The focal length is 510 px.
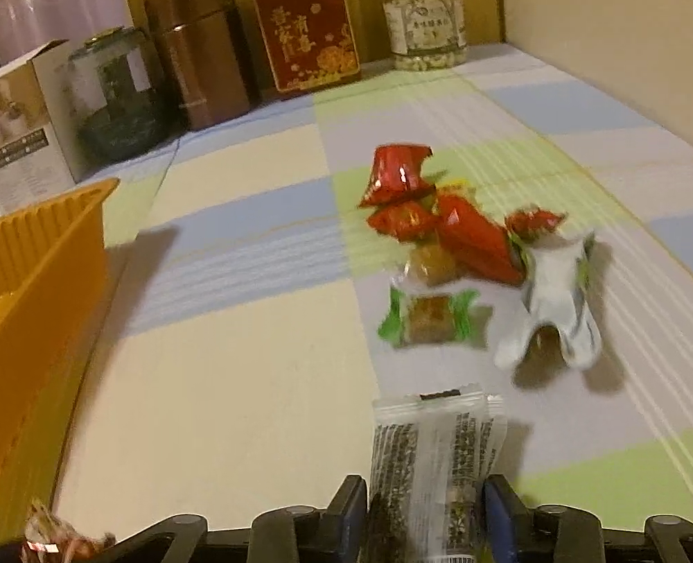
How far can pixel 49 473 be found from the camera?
22.4cm

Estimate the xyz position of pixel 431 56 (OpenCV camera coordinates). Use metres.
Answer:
(0.096, -0.284, 0.599)

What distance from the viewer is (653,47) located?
370mm

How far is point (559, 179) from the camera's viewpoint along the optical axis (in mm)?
333

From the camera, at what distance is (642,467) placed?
0.155 m

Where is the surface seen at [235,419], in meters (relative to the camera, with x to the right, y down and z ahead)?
(-0.051, 0.060, 0.224)

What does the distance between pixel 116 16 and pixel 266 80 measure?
100.5cm

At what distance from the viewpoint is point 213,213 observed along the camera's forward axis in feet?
1.331

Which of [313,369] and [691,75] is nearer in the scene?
[313,369]

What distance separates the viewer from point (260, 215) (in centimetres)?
38.0

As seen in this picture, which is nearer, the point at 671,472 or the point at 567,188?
the point at 671,472

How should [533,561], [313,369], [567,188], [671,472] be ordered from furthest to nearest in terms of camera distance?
[567,188], [313,369], [671,472], [533,561]

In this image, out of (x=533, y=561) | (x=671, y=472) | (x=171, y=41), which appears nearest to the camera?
(x=533, y=561)

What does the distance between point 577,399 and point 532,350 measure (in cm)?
3.2

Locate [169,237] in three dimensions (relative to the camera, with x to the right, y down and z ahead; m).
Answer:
(-0.140, -0.038, 0.392)

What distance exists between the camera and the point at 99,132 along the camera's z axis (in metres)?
0.590

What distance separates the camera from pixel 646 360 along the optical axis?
194 millimetres

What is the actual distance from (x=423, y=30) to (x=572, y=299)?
494 mm

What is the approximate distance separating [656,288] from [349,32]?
496 millimetres

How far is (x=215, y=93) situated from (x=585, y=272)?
20.30 inches

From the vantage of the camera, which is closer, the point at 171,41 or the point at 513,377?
the point at 513,377

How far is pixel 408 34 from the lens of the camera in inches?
23.18

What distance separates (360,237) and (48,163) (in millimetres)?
482
